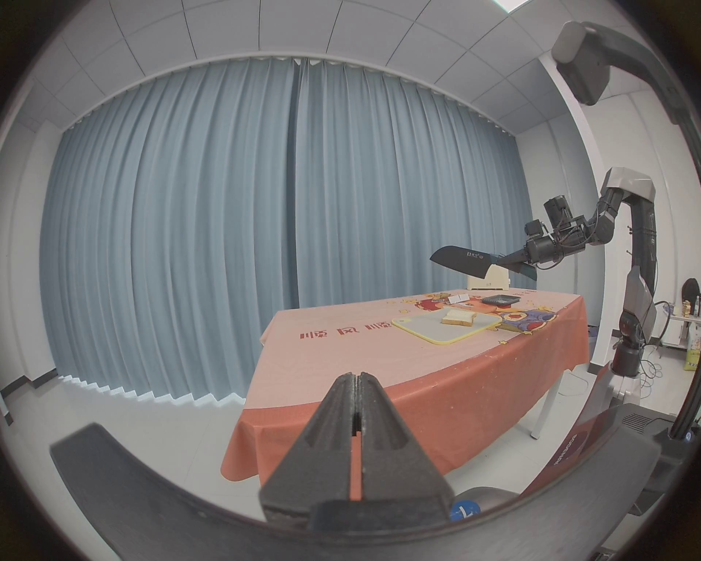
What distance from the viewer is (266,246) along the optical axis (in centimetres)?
113.3

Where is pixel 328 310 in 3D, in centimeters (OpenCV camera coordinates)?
(-8.0, 11.4, 69.9)

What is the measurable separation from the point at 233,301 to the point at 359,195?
1.12 meters

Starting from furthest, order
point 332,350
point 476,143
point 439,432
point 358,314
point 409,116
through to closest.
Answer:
1. point 476,143
2. point 409,116
3. point 358,314
4. point 332,350
5. point 439,432

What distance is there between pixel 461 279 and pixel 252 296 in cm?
174.2

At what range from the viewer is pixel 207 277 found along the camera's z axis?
106.7 cm

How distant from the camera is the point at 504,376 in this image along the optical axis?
26.0 cm

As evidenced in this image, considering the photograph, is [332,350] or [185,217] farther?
[185,217]

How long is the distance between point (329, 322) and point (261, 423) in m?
0.38

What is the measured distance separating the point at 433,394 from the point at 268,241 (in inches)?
46.41

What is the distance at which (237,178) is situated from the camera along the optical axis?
1052 mm

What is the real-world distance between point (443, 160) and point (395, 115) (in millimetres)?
604

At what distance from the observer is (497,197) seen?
1.76 m

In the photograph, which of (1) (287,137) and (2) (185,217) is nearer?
(2) (185,217)

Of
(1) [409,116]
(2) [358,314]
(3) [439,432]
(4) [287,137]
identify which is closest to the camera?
(3) [439,432]

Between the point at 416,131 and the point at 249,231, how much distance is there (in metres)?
1.66

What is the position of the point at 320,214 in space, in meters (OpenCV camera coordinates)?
(-0.199, -0.442, 1.235)

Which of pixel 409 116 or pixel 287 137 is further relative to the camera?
pixel 409 116

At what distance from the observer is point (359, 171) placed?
1.30m

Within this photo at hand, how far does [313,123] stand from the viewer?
3.863 feet

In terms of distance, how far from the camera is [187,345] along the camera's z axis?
1.04 meters

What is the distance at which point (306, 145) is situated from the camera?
1150mm

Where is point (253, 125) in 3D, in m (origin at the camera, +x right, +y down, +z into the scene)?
(-0.689, -1.102, 1.024)
